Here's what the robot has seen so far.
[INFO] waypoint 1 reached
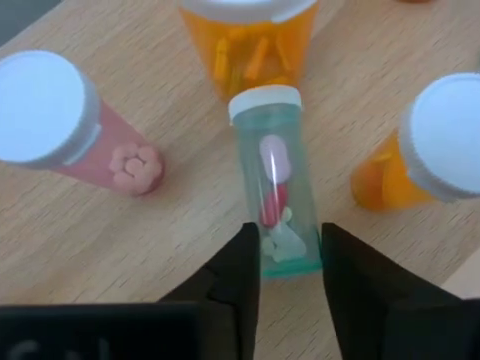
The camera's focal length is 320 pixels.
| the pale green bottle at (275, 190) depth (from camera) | 0.101 m. |
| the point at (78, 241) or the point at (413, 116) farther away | The point at (78, 241). |
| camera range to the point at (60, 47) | 0.144 m. |
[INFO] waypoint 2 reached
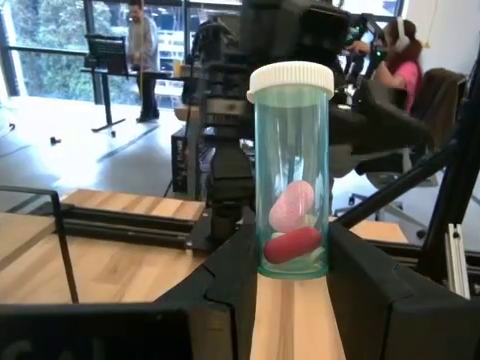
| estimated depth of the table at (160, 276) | 0.517 m. |
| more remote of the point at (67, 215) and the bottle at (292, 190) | The point at (67, 215). |
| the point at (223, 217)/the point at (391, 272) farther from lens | The point at (223, 217). |
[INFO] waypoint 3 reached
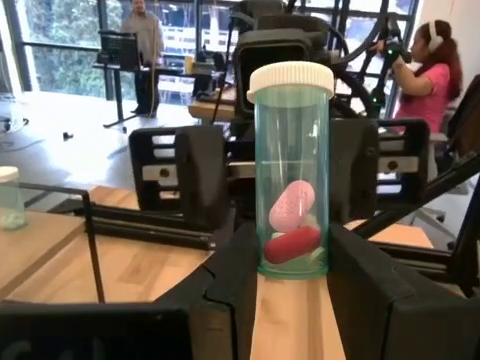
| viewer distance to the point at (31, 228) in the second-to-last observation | 0.360 m. |
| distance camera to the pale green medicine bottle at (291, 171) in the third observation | 0.095 m. |
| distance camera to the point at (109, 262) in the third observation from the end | 0.125 m. |
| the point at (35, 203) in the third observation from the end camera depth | 0.132 m. |
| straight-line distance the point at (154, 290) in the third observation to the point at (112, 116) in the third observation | 4.261 m. |
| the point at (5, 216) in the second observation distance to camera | 0.381 m. |
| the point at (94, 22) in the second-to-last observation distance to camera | 4.257 m. |
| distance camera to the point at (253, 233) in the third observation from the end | 0.097 m. |
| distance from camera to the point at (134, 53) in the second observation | 4.014 m. |
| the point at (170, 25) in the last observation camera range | 4.153 m. |
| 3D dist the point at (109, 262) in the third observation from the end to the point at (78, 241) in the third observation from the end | 0.015 m. |
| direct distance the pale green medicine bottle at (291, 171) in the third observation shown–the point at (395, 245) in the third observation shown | 0.567 m. |
